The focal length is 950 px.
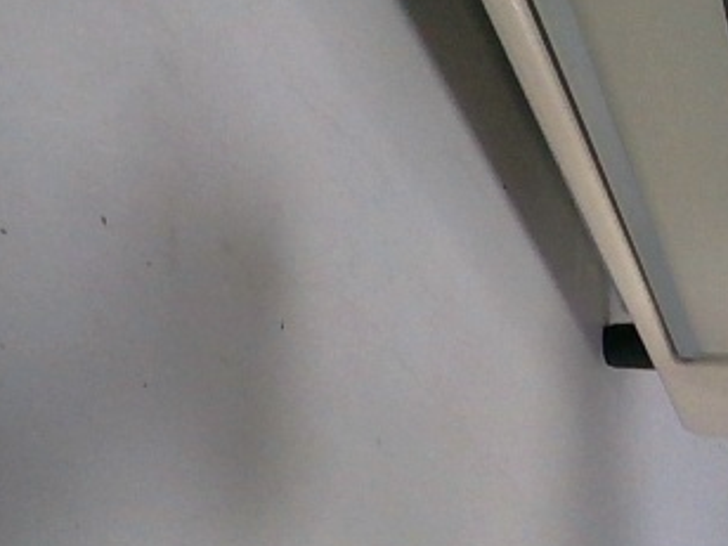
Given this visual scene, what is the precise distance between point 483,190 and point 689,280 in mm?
62

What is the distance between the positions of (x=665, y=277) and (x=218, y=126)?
0.163 meters

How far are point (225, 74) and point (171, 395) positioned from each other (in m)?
0.056

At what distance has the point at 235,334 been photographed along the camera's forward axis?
6.22 inches

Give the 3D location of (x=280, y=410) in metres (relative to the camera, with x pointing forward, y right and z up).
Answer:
(0.169, -0.015, -0.025)

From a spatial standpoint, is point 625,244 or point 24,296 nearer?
point 24,296

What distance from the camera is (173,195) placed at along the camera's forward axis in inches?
5.69

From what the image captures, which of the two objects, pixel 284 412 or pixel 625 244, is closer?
pixel 284 412

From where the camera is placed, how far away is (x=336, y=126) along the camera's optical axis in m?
0.196

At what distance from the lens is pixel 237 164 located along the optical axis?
6.34 inches

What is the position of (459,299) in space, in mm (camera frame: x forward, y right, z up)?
(252, 24, -7)

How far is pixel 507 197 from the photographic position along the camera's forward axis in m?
0.293

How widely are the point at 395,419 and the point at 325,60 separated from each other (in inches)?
3.14

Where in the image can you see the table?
(95, 178)

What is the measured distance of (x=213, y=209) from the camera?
0.154 meters

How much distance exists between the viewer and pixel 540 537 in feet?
0.991

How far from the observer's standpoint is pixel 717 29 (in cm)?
19.5

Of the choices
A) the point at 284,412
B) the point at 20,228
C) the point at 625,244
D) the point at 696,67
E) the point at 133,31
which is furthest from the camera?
the point at 625,244
